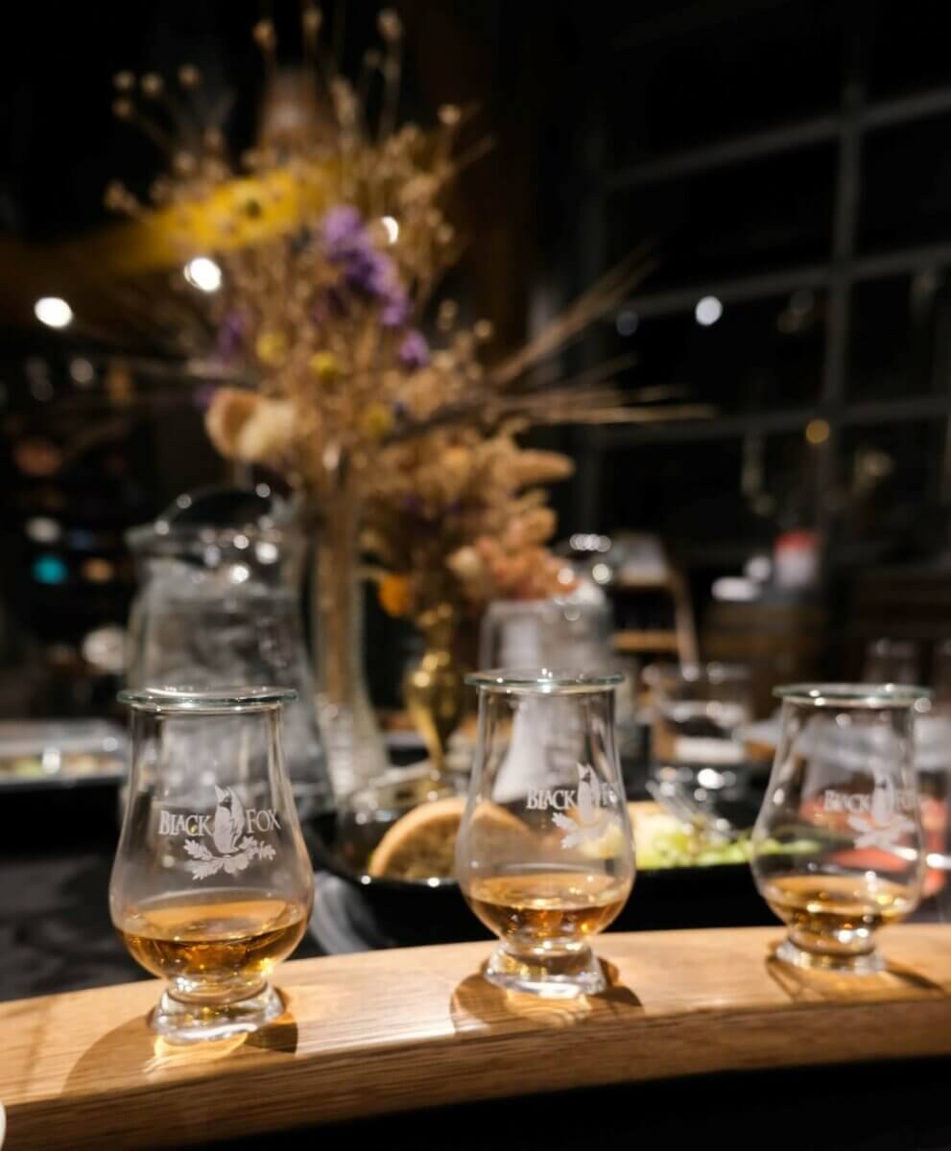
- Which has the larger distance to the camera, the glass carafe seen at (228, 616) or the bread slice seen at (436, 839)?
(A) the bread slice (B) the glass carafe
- B
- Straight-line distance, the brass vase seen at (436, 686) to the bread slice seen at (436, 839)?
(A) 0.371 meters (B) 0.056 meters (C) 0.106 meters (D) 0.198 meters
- D
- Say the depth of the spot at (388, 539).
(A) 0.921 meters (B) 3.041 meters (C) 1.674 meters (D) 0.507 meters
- A
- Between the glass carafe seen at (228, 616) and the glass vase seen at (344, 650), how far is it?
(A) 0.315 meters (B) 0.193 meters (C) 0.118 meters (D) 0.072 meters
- C
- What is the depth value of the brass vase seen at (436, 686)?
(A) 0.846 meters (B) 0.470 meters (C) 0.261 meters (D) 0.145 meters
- A
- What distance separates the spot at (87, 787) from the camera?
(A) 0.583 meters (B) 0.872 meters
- B
